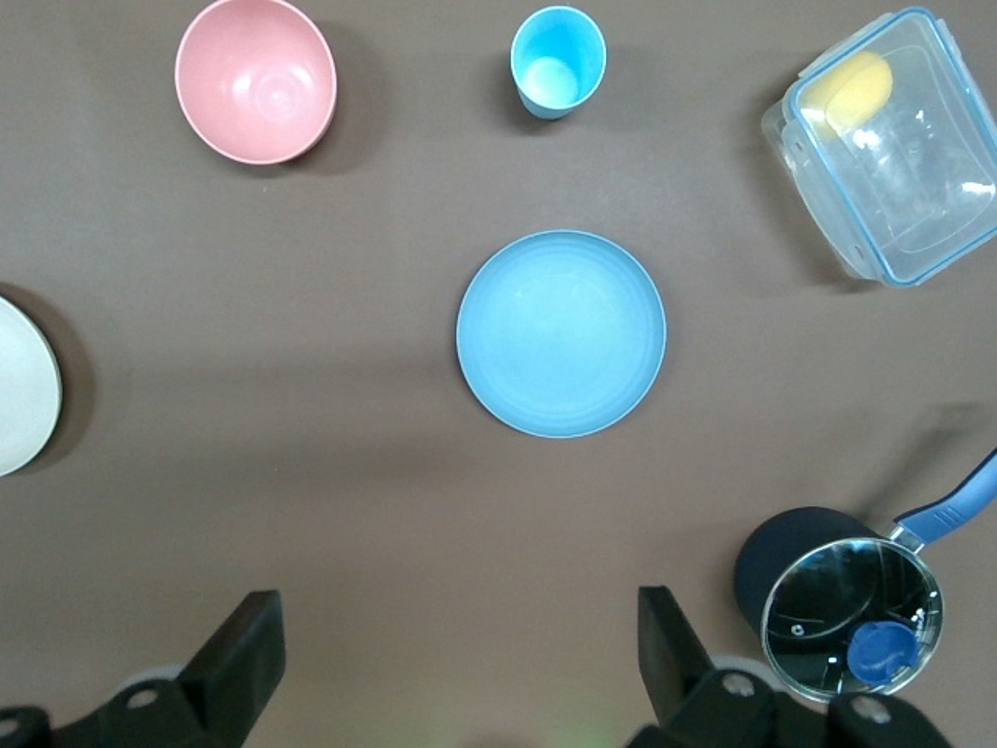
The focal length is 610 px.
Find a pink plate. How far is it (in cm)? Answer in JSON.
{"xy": [254, 63], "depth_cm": 53.7}
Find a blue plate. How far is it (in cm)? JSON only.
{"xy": [563, 331], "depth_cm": 58.9}
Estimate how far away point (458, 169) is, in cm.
56.6
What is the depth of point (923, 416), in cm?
60.9
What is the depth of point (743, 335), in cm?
59.5
